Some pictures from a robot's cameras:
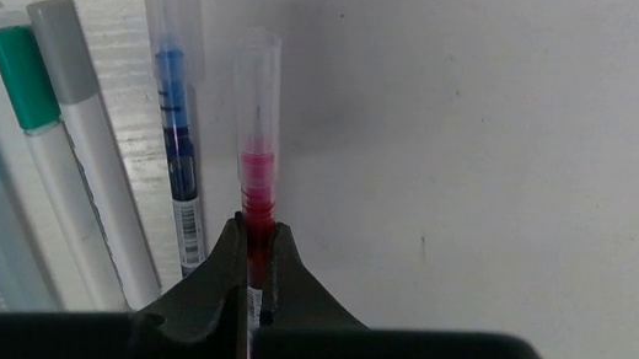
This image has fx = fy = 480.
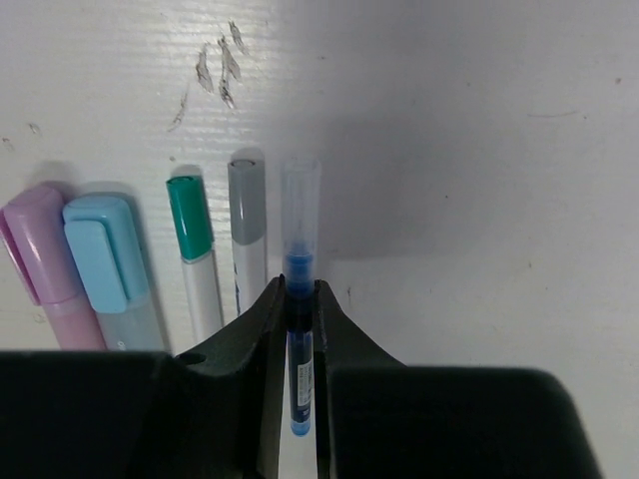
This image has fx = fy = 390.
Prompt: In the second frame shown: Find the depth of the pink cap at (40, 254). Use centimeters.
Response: 13.9 centimetres.

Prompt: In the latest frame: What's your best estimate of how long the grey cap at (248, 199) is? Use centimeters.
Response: 3.5 centimetres.

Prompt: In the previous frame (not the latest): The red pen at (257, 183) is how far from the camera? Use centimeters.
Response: 13.0 centimetres.

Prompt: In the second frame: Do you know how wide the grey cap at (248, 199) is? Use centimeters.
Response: 1.4 centimetres.

